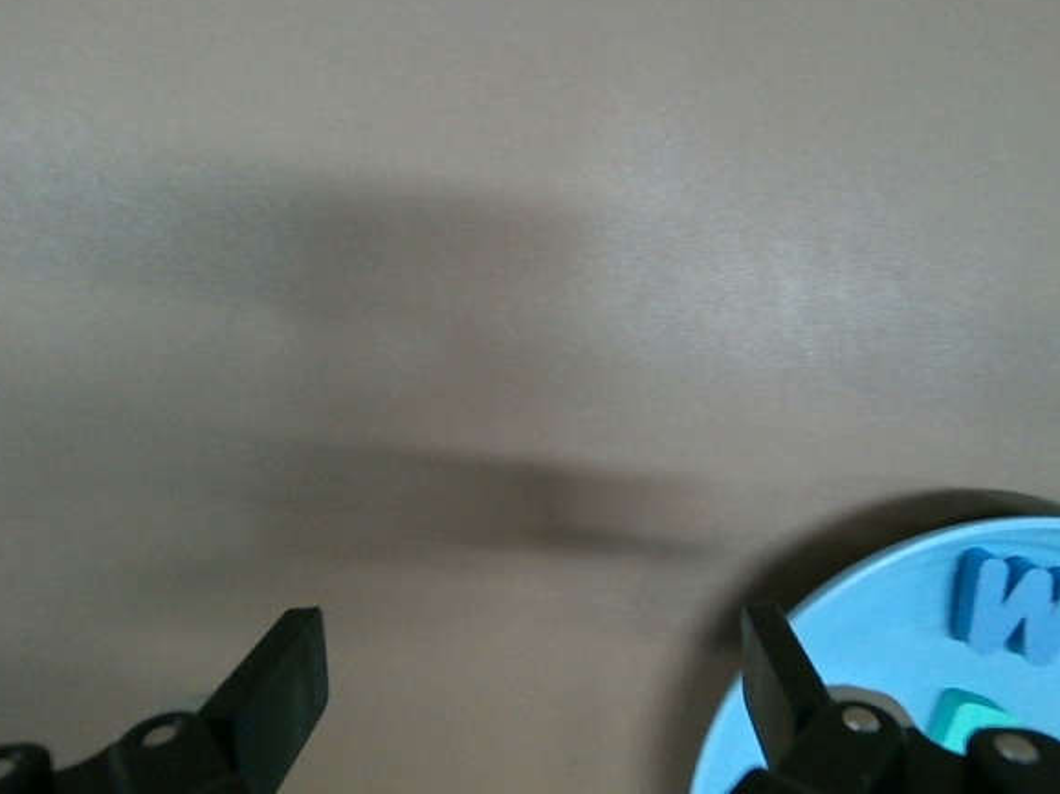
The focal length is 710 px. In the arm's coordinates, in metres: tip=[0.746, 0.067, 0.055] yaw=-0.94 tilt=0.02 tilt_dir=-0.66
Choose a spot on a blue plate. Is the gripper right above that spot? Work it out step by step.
Blue plate: pixel (872, 574)
Going straight down, the gripper lands at: (541, 530)
Error right in the picture: about 0.097 m
Error up in the picture: about -0.010 m
Picture right, in the arm's axes = (cos(yaw), sin(yaw)) = (cos(-0.94), sin(-0.94)) = (0.590, -0.808)
Picture up, in the arm's axes = (-sin(yaw), cos(yaw)) = (0.808, 0.590)
Move = error right * picture right + error up * picture up = 0.097 * (0.590, -0.808) + (-0.010) * (0.808, 0.590) = (0.049, -0.084) m
Goal = tip + move = (0.746, 0.067) + (0.049, -0.084) = (0.795, -0.017) m
Distance to move = sqrt(0.049^2 + (-0.084)^2) = 0.097 m
Lined up (within 0.02 m)? 0.097 >= 0.02, so no
